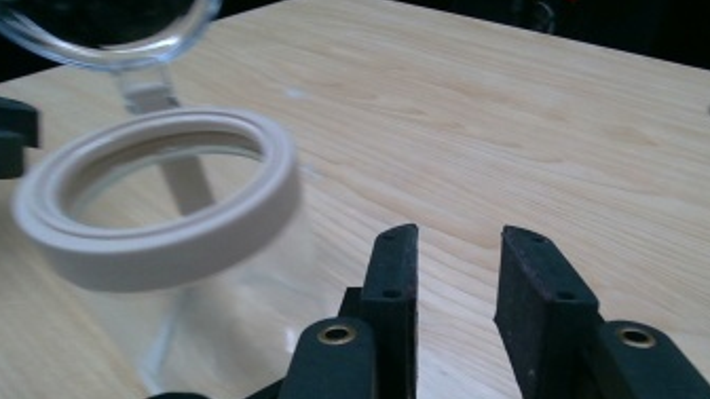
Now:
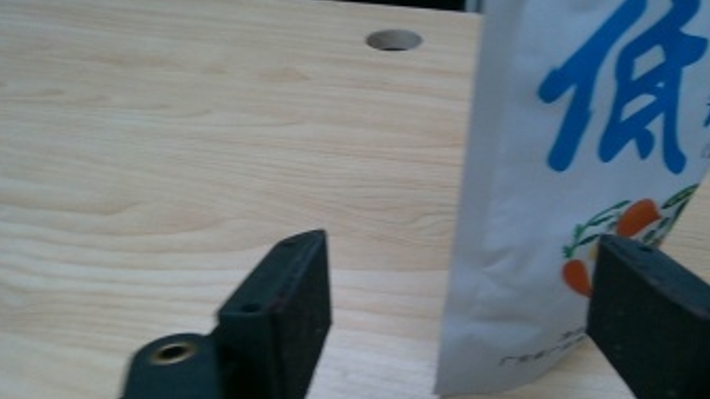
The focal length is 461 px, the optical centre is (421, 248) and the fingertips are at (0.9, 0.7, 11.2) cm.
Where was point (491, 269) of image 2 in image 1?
out of view
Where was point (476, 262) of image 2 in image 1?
out of view
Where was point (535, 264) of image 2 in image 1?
out of view
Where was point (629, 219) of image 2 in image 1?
out of view
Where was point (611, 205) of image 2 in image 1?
out of view
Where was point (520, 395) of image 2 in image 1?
out of view
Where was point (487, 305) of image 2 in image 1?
out of view
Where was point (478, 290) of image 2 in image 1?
out of view
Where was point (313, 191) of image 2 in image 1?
[692, 279]
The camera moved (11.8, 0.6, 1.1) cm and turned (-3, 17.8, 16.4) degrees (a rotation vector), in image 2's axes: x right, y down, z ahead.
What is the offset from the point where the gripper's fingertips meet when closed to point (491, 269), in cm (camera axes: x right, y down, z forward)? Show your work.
Match in image 1: out of view, so can't triangulate
Depth by eye ≈ 12.4 cm
Right of the camera = (x - centre x) * depth / focal length = (491 - 421) * 12.4 / 461 = 1.9 cm
Down from the camera = (y - centre y) * depth / focal length = (269 - 248) * 12.4 / 461 = 0.6 cm
From the fingertips = (right, down, depth) - fingertips = (1.9, 0.6, 12.4) - (0.9, 0.7, 11.2) = (1.0, -0.1, 1.2) cm
Between the fingers? maybe
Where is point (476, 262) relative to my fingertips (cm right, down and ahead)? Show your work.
Match in image 1: out of view, so can't triangulate
Depth by eye ≈ 12.2 cm
Right of the camera = (x - centre x) * depth / focal length = (476 - 421) * 12.2 / 461 = 1.5 cm
Down from the camera = (y - centre y) * depth / focal length = (262 - 248) * 12.2 / 461 = 0.4 cm
From the fingertips = (right, down, depth) - fingertips = (1.5, 0.4, 12.2) - (0.9, 0.7, 11.2) = (0.6, -0.3, 1.0) cm
Between the fingers? maybe
